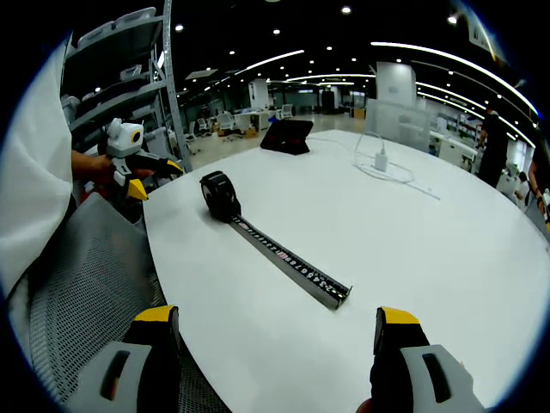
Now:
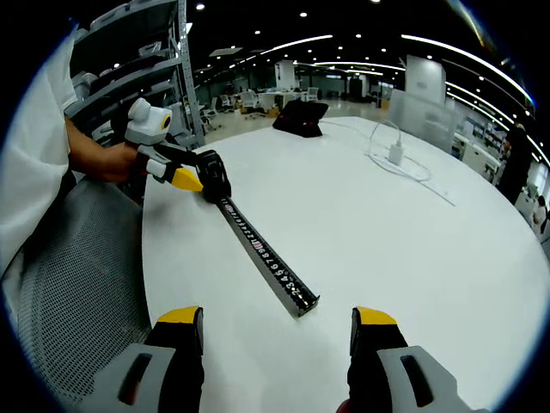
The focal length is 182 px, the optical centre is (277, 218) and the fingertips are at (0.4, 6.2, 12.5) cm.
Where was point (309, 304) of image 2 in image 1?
[344, 296]
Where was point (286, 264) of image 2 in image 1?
[314, 267]
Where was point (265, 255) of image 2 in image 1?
[292, 263]
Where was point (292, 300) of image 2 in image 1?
[329, 295]
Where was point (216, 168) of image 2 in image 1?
[226, 188]
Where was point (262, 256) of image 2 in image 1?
[290, 264]
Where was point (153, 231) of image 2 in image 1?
[165, 254]
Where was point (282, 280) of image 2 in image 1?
[315, 281]
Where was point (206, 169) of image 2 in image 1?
[217, 190]
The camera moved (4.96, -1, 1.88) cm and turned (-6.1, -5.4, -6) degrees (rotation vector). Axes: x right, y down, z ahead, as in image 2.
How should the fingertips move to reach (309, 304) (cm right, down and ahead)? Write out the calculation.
Same point in image 1: (344, 296)
Lens distortion: too large to triangulate
Estimated depth ~ 16.6 cm
Right of the camera ~ 3.3 cm
Down from the camera ~ 8.6 cm
From the fingertips = (right, down, depth) - fingertips = (3.3, 8.6, 16.6) - (0.4, 6.2, 12.5) = (2.9, 2.4, 4.1) cm
Between the fingers? no
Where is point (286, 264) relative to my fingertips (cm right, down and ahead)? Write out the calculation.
Same point in image 1: (314, 267)
Lens distortion: small
With the camera's turn undone = (314, 267) rotated by (6.1, 5.4, 6) degrees = (327, 252)
Parallax in x = 327 - 286 = 41 px
Pixels from centre = 327 - 277 = 50 px
Depth = (focal length * move right - pixels from centre * move ahead) / parallax = (182 * 4.96 - 50 * 1.88) / 41 = (902.72 - 94) / 41 = 808.72 / 41 = 19.7 cm
Right of the camera ~ 1.1 cm
Down from the camera ~ 5.1 cm
From the fingertips = (right, down, depth) - fingertips = (1.1, 5.1, 19.7) - (0.4, 6.2, 12.5) = (0.7, -1.1, 7.2) cm
Between the fingers? no
